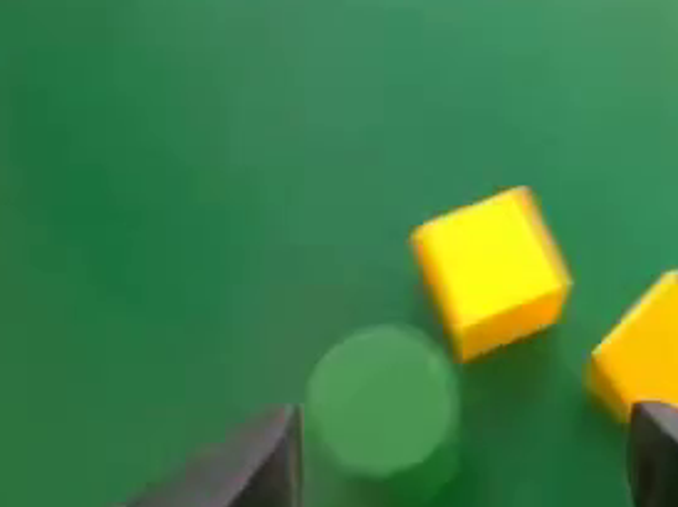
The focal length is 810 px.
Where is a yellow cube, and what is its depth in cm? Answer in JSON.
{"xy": [486, 248], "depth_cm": 20.4}
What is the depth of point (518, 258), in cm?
20.2
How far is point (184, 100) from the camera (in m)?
0.27
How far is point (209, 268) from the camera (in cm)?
24.4
